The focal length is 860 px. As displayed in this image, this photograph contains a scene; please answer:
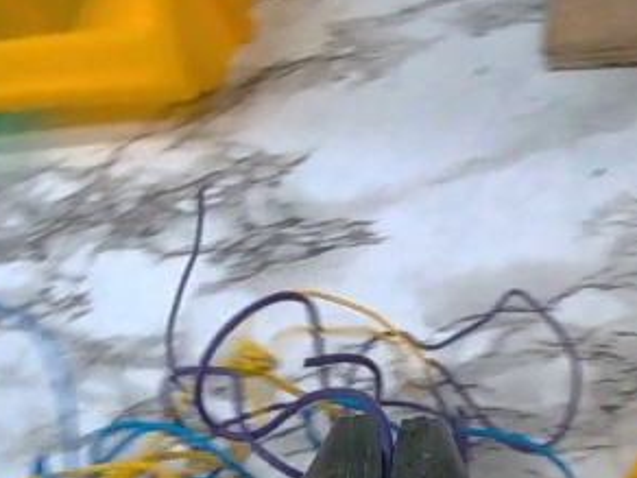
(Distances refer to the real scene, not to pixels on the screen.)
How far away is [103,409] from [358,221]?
0.115 metres

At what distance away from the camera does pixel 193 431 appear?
29.7 centimetres

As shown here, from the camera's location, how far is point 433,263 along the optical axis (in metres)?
0.296

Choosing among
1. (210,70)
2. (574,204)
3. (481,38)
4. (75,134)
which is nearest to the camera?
(574,204)

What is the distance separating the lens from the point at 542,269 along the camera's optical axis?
277mm

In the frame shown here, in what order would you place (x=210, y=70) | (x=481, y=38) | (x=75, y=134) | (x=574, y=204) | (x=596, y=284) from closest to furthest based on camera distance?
(x=596, y=284), (x=574, y=204), (x=481, y=38), (x=210, y=70), (x=75, y=134)

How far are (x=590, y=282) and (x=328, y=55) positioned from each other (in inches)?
6.53

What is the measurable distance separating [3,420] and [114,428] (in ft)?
0.172

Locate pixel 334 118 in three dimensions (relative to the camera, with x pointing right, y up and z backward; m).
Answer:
(0.007, 0.048, -0.355)

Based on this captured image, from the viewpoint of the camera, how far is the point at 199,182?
1.201 feet

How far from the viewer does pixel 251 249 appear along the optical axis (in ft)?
1.093

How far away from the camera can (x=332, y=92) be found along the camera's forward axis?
364 mm

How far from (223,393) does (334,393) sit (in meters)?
0.044

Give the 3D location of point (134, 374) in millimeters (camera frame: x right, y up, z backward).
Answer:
(-67, -50, -322)

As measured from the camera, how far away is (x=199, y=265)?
1.115 feet

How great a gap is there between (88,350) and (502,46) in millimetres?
199

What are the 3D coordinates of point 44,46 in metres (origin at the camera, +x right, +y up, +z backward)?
(-0.111, 0.078, -0.379)

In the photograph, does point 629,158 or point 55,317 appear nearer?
point 629,158

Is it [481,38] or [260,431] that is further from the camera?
[481,38]

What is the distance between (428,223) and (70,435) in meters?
0.150

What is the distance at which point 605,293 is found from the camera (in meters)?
0.263

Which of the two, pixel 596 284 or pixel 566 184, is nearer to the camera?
pixel 596 284

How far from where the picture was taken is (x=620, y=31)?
0.307m
